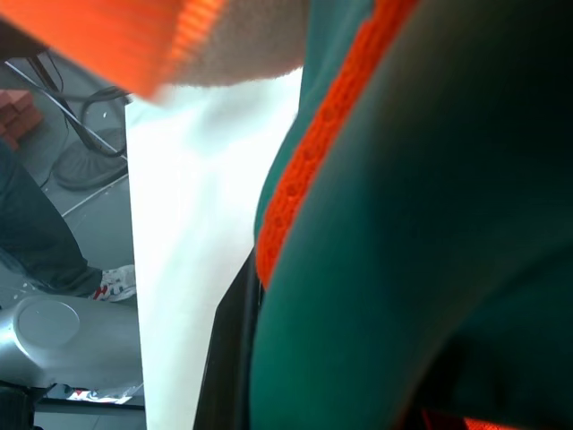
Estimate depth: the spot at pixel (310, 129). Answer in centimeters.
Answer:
It's about 6.1 cm away.
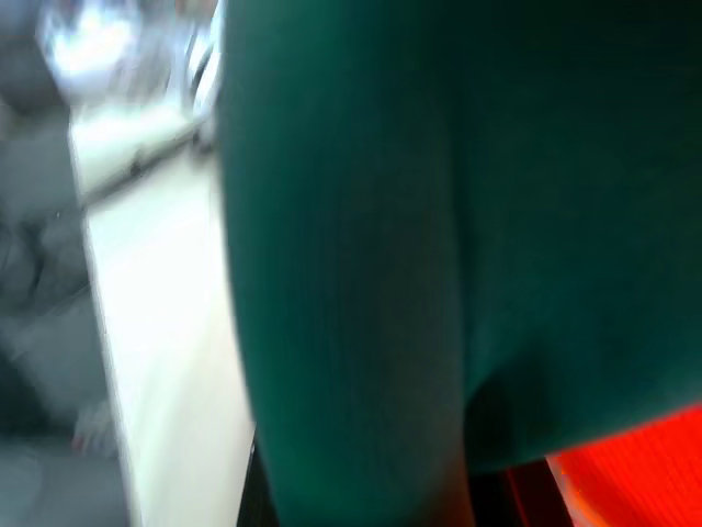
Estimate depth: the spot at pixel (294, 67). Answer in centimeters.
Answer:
It's about 6.2 cm away.
